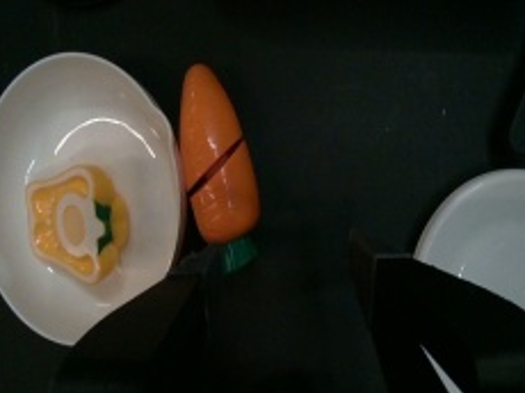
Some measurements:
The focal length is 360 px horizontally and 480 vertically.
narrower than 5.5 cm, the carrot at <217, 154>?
Yes
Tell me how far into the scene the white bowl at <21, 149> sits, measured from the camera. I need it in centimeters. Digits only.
20.5
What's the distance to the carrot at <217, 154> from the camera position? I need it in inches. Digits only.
6.9
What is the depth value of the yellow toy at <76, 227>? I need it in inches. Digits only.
7.6
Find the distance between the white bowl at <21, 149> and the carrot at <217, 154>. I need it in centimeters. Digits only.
12.2
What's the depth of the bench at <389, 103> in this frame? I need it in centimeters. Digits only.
20.4
